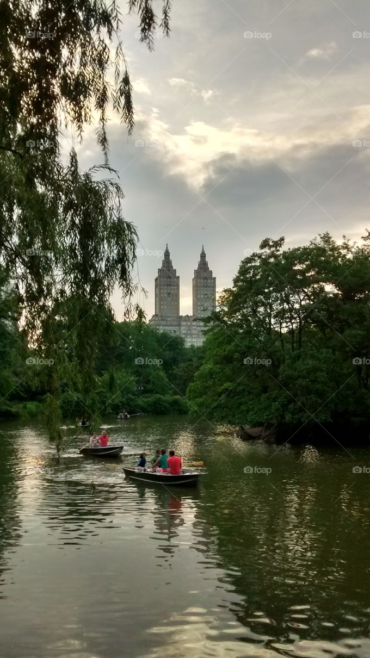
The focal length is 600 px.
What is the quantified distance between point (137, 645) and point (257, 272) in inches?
1239

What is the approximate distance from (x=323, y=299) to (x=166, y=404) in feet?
117

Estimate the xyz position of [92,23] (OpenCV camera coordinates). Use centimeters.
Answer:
(-125, -413, 807)

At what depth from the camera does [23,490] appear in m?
19.2

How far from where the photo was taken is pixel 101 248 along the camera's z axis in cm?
875

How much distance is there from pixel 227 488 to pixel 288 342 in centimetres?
2063

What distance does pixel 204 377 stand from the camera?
3994cm

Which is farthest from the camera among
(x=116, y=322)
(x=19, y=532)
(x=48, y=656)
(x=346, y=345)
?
(x=346, y=345)

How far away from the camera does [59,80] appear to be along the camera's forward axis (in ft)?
27.9

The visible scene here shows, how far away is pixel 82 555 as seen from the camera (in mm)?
11921

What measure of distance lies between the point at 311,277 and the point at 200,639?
30651mm

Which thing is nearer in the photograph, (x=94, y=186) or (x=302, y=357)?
(x=94, y=186)

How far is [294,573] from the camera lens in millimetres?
11125

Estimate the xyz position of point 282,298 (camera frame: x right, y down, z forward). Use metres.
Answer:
(6.09, -1.88, 37.32)

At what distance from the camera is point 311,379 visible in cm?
3370

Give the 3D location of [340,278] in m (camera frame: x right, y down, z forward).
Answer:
(9.46, -3.10, 36.47)

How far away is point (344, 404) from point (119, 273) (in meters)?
29.2

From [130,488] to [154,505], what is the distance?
2.91m

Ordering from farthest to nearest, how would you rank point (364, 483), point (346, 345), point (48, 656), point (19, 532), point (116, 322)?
point (346, 345)
point (364, 483)
point (19, 532)
point (116, 322)
point (48, 656)

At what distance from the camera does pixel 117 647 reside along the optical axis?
25.3 feet

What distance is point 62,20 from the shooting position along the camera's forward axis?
8.10 m

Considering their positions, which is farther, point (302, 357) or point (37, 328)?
point (302, 357)

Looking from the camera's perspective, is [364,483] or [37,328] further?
[364,483]
